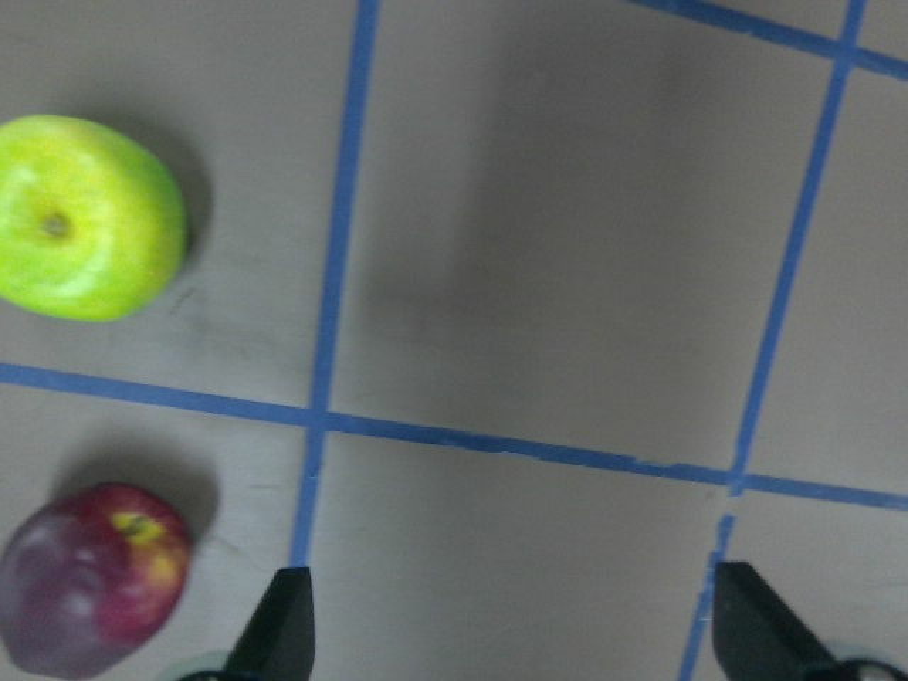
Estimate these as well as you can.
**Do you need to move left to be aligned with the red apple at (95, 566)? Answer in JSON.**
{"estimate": true}

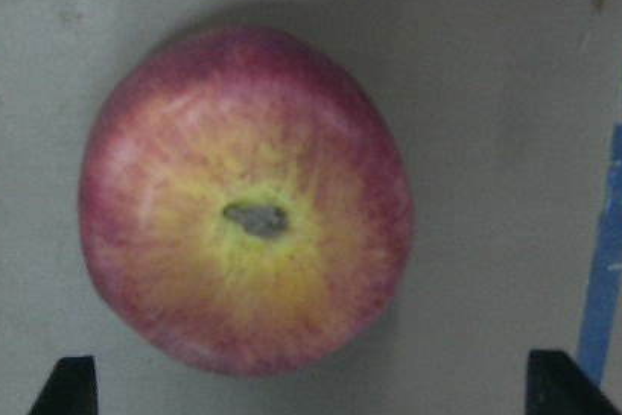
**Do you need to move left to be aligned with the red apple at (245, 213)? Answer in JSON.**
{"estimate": true}

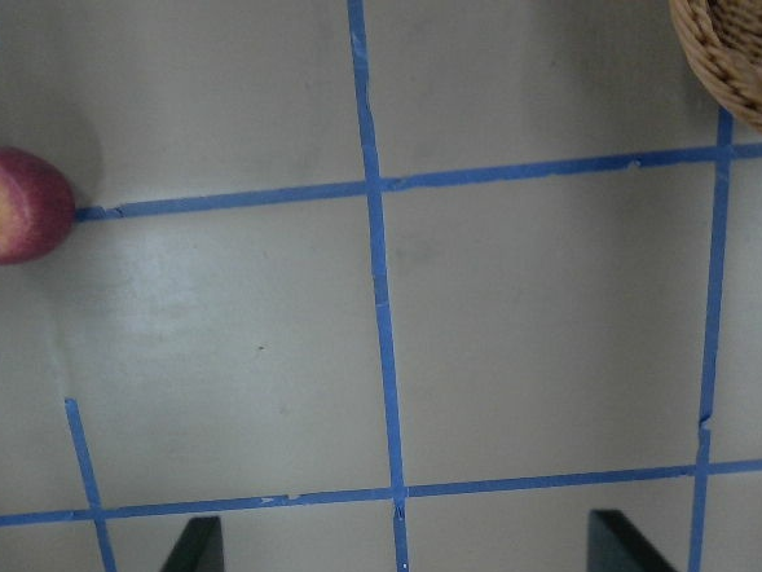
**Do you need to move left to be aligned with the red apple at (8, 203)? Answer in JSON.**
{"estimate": true}

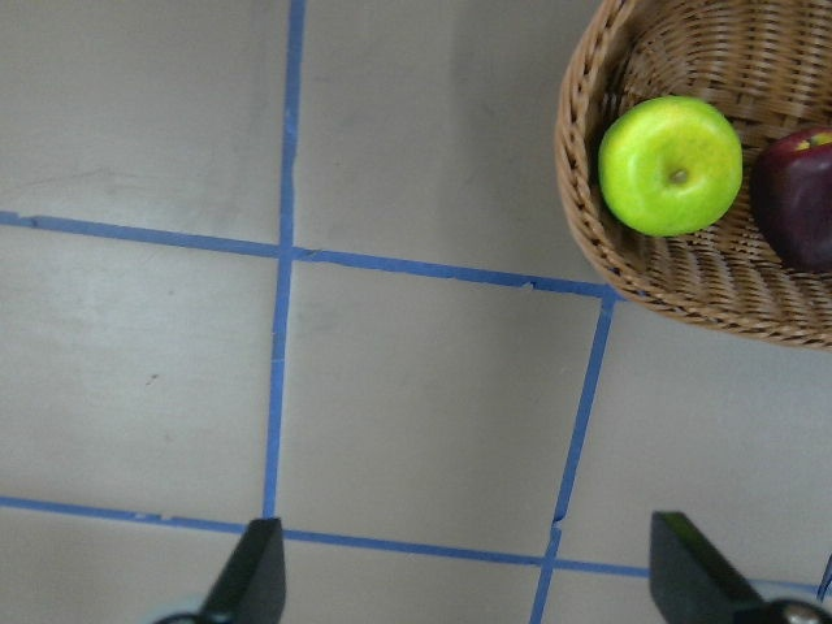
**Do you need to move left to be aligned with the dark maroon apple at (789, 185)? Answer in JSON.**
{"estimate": false}

